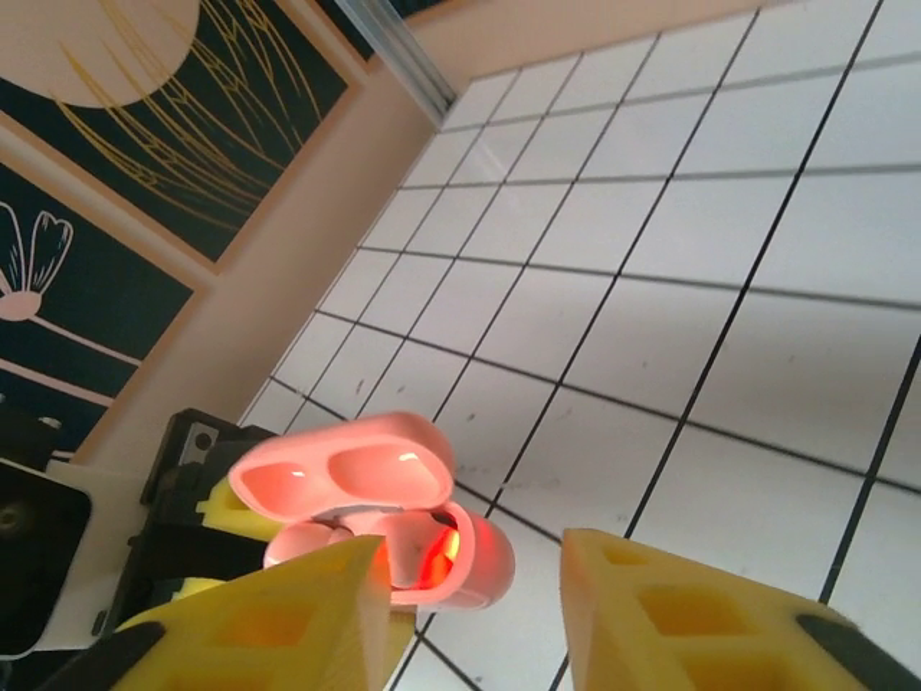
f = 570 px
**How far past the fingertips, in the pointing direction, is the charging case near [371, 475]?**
3.2cm

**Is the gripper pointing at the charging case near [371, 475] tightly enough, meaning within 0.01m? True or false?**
false

